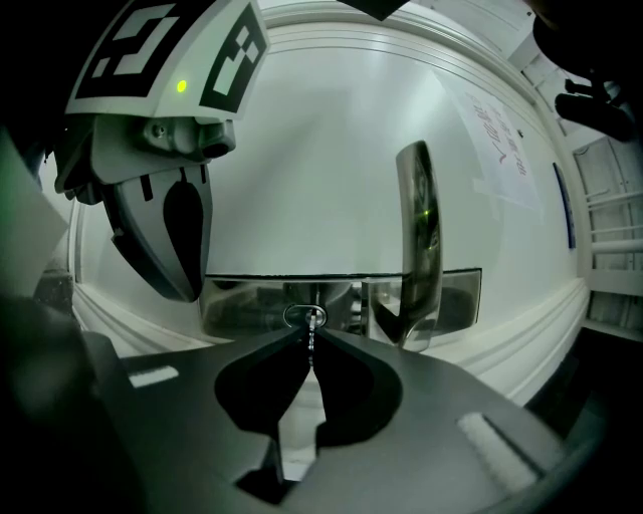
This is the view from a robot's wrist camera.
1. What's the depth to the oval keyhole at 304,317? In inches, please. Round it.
around 5 inches
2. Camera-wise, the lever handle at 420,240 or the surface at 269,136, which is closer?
the lever handle at 420,240
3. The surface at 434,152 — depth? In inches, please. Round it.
around 5 inches
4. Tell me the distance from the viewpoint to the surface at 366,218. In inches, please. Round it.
around 6 inches
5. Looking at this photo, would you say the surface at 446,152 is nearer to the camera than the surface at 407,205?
no
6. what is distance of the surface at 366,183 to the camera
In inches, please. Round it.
around 6 inches
